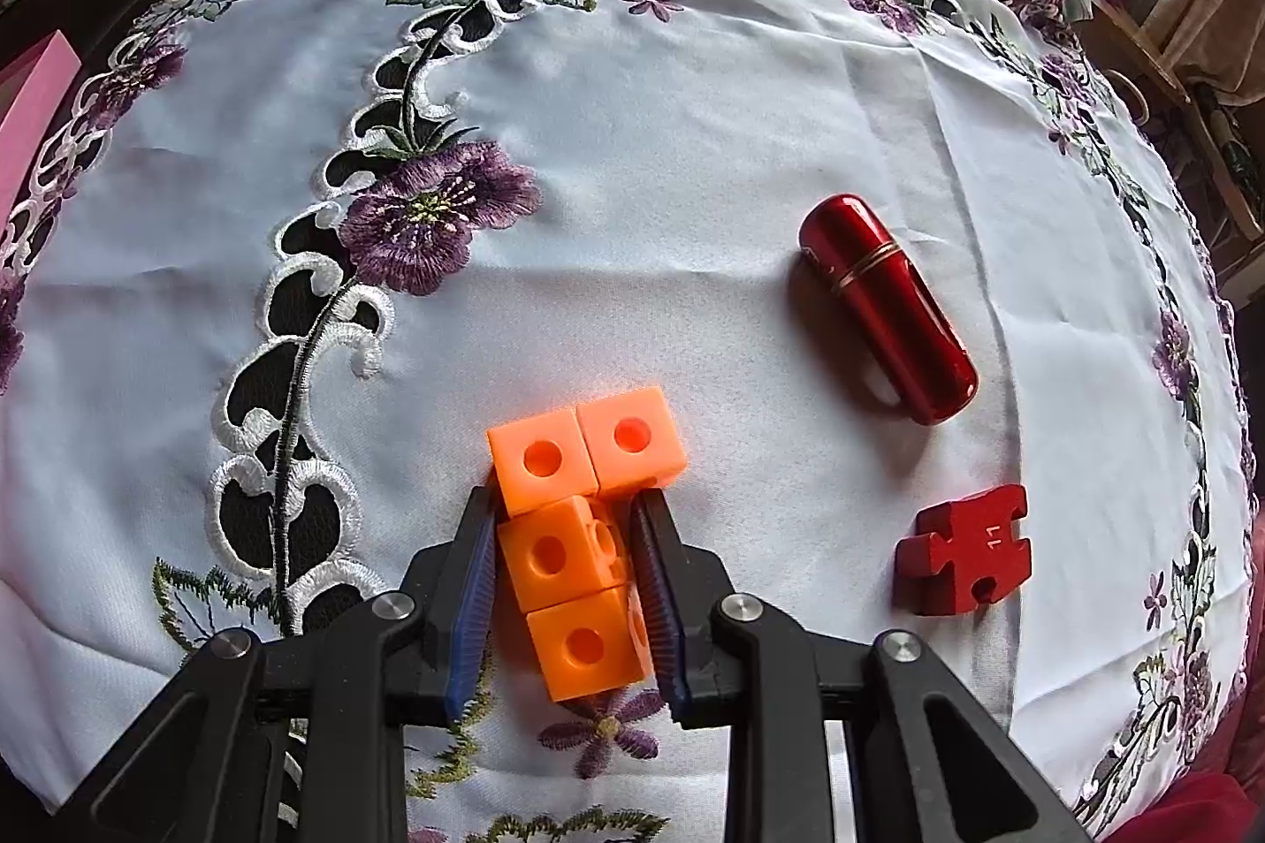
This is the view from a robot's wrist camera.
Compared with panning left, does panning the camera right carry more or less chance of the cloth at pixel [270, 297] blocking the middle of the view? Less
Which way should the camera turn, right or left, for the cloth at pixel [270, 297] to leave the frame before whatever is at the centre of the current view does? Right
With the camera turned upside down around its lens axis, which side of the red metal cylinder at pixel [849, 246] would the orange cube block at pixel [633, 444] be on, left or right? Right
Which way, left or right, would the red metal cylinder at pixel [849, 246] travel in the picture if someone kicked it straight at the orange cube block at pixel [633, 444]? Left
